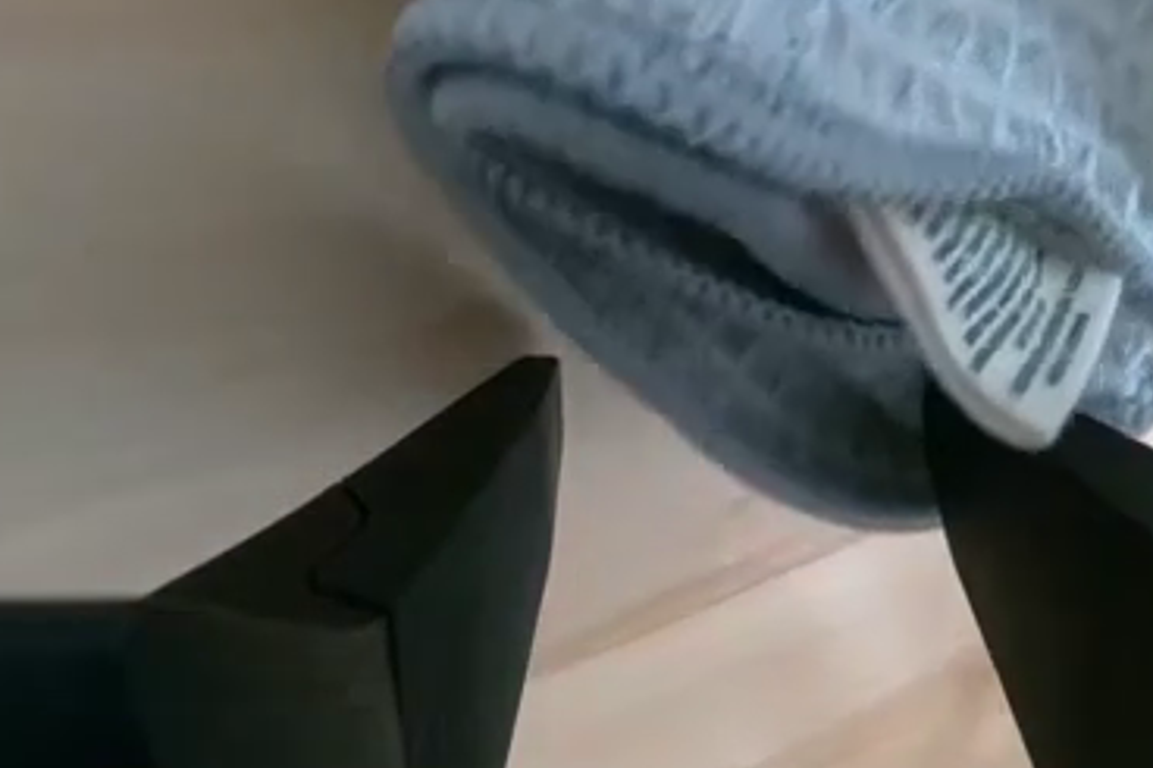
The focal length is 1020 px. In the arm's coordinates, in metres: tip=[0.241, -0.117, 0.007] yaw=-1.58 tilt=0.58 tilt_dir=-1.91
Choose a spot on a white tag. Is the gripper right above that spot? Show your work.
White tag: pixel (1001, 302)
Spot straight below the gripper: (749, 414)
Error right in the picture ~ 0.008 m
Error up in the picture ~ 0.024 m
Picture right, in the arm's axes = (cos(yaw), sin(yaw)) = (cos(-1.58), sin(-1.58)) = (-0.009, -1.000)
Picture up, in the arm's axes = (-sin(yaw), cos(yaw)) = (1.000, -0.009)
Move = error right * picture right + error up * picture up = 0.008 * (-0.009, -1.000) + 0.024 * (1.000, -0.009) = (0.024, -0.008) m
Target = tip + move = (0.241, -0.117) + (0.024, -0.008) = (0.265, -0.125) m
Distance to move = sqrt(0.024**2 + (-0.008)**2) = 0.025 m
Lined up (within 0.02 m)? 0.025 >= 0.02, so no
